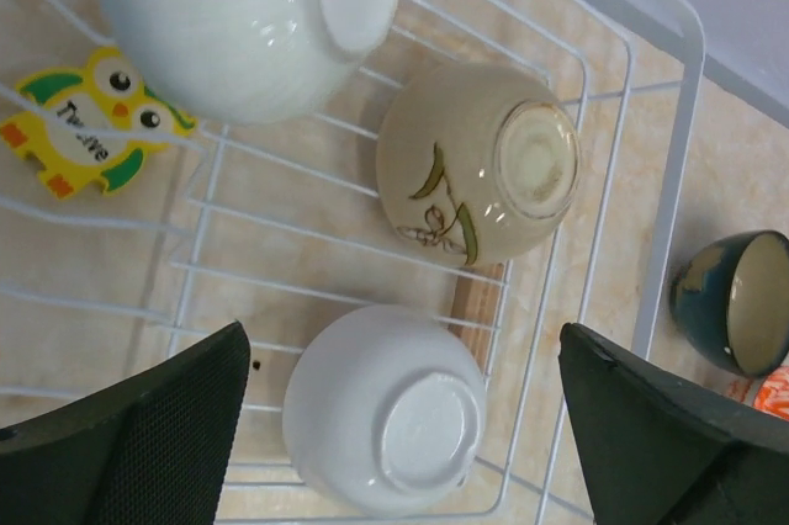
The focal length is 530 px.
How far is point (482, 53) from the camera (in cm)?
35.2
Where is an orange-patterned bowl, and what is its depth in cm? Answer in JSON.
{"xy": [778, 394], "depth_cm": 51.4}
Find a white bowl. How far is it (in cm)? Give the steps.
Location: (386, 391)
Edges: (344, 501), (427, 318)
Apparent span = √((427 - 344)² + (501 - 318)²) = 201 px
Actual span ≈ 9.5 cm
Distance from the camera = focal length × actual span / apparent span = 530 × 9.5 / 201 = 25.0 cm
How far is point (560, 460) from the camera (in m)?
0.42
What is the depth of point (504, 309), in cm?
37.7
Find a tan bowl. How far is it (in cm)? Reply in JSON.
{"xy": [477, 138], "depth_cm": 24.9}
